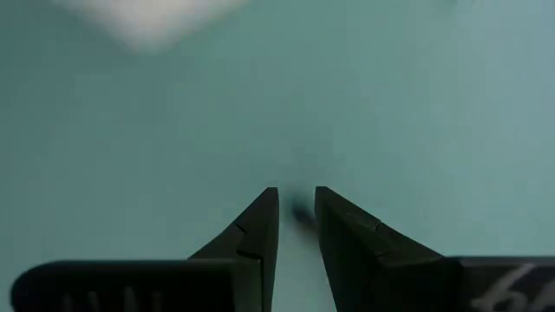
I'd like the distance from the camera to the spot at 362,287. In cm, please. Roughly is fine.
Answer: 7 centimeters
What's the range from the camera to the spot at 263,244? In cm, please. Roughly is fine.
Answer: 6 centimeters
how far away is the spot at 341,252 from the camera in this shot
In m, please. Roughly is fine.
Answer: 0.08 meters
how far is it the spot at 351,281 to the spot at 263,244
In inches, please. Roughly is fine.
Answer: 1 inch
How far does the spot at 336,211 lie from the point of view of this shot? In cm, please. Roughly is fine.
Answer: 8 centimeters
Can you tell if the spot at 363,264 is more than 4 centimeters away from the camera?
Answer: yes
